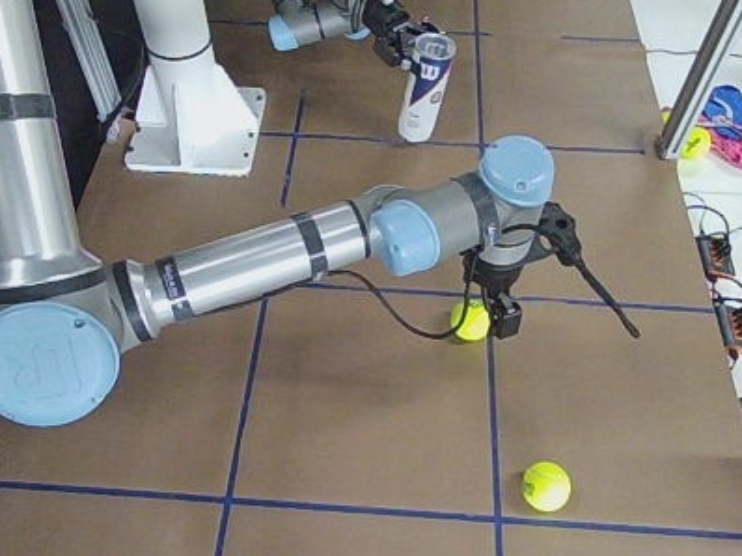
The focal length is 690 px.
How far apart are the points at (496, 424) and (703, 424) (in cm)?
32.8
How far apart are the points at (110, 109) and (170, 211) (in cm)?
27.3
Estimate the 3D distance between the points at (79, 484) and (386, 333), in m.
0.541
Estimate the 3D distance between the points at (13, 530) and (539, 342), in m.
0.873
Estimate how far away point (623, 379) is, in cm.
114.0
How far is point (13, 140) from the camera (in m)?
0.570
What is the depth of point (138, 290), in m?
0.744
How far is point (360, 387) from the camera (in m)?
1.128
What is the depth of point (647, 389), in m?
1.128
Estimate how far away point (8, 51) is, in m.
0.559
